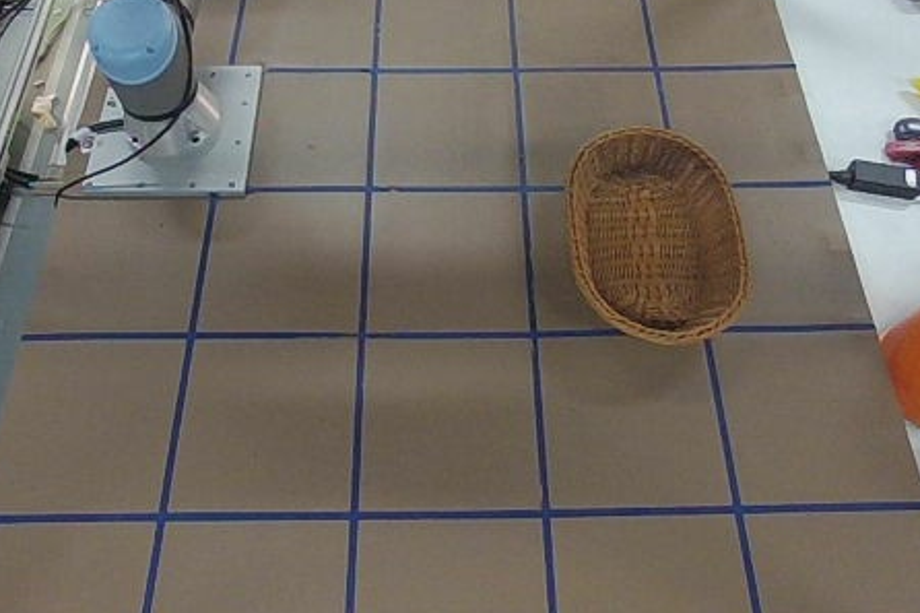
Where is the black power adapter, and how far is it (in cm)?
(863, 172), 126.2 cm
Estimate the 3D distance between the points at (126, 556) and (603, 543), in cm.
58.4
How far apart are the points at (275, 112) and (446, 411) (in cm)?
57.8
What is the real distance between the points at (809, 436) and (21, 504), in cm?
101.3
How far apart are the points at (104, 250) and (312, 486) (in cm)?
47.9
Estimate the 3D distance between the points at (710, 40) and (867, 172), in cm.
34.2
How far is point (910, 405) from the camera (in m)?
1.031
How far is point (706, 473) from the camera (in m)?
0.968
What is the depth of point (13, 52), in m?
2.189
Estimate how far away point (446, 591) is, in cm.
90.8
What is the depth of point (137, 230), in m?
1.150
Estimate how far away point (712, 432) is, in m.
0.993
